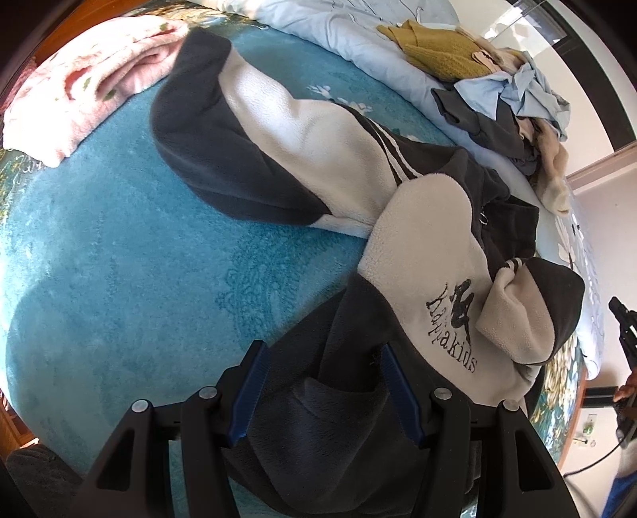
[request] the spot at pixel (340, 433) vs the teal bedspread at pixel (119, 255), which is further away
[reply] The teal bedspread at pixel (119, 255)
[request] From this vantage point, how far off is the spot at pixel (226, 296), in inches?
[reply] ~6.5 inches
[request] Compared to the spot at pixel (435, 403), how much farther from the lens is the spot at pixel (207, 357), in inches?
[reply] ~3.4 inches
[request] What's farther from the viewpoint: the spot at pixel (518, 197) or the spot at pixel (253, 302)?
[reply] The spot at pixel (518, 197)
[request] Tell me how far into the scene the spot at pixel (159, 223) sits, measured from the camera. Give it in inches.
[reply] ~6.2 inches
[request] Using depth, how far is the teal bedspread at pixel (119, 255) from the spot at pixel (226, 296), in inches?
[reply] ~3.8 inches
